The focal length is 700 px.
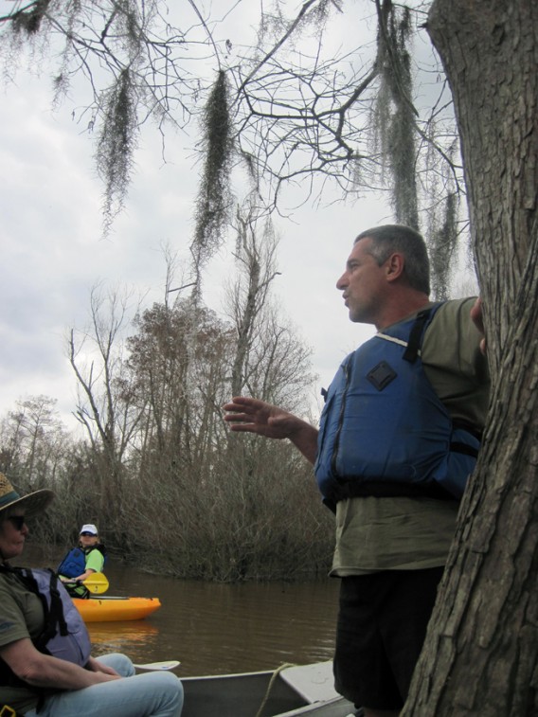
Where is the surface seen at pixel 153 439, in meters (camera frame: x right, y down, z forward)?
(-3.55, 2.48, 21.72)

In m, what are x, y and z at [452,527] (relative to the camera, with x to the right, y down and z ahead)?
(0.48, 0.44, 1.84)

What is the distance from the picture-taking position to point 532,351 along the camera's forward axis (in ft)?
3.92

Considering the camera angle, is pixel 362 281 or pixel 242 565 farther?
pixel 242 565

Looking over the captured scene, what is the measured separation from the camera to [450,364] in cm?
190

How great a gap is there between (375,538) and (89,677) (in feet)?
5.32

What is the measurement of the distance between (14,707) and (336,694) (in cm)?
182

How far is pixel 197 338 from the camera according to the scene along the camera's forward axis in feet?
8.35

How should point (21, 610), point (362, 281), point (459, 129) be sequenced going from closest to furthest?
point (459, 129), point (362, 281), point (21, 610)

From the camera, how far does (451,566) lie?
121cm

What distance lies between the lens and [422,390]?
75.0 inches

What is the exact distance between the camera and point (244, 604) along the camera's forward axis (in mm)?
14391

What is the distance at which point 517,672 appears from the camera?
3.55ft

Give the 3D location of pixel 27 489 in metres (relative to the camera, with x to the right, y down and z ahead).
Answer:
(-8.89, 4.82, 25.97)

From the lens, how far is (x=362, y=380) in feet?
6.47

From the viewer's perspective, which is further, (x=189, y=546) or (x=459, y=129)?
(x=189, y=546)

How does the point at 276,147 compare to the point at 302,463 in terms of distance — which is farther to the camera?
the point at 302,463

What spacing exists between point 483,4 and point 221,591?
15.8 meters

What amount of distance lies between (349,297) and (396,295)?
15cm

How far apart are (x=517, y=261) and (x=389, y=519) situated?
0.75m

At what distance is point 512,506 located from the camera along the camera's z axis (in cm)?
114

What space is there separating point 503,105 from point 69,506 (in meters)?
24.5

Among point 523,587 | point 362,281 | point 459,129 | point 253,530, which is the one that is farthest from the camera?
point 253,530
